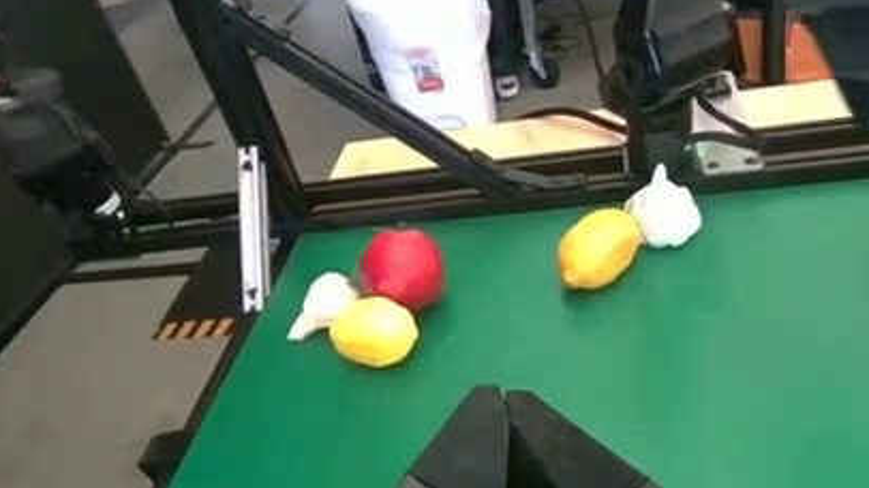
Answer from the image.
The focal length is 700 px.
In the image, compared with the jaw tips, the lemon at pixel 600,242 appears higher.
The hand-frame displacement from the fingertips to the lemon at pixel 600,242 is 0.11 m right, 0.09 m down and 0.41 m forward.
